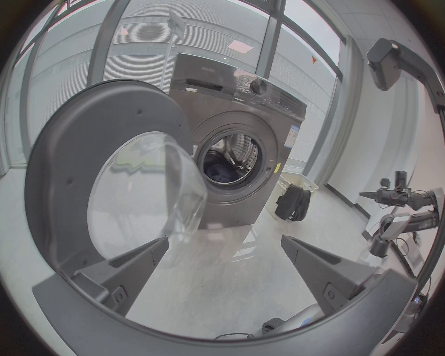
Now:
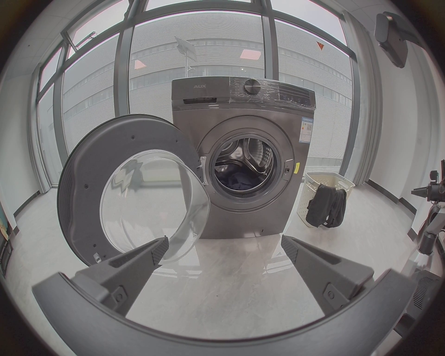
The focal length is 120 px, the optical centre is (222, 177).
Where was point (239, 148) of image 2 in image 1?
[222, 140]
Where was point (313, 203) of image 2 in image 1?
[283, 199]
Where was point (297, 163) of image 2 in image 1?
[279, 163]
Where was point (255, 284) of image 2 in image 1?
[235, 272]
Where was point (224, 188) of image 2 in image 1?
[208, 179]
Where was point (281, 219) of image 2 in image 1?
[255, 211]
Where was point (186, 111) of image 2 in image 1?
[187, 92]
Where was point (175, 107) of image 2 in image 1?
[174, 85]
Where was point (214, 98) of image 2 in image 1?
[218, 86]
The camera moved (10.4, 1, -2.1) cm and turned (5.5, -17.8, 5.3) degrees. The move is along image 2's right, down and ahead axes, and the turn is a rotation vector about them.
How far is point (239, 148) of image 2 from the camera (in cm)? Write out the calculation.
Same point in image 1: (222, 140)
Lens distortion: small
Corrected for the turn = (222, 140) rotated by (-5.5, 17.8, -5.3) degrees = (257, 149)
Parallax in x = 257 - 239 = 18 px
Pixels from centre = 257 - 222 = 35 px
Depth = (focal length · move right - pixels from centre · move ahead) / parallax = (120 · 10.4 - 35 · (-2.1)) / 18 = (1248 - (-73.5)) / 18 = 1321.5 / 18 = 73.4 cm
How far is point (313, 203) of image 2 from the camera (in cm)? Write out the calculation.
Same point in image 1: (283, 199)
Lens distortion: too large to triangulate
Depth ≈ 63.3 cm
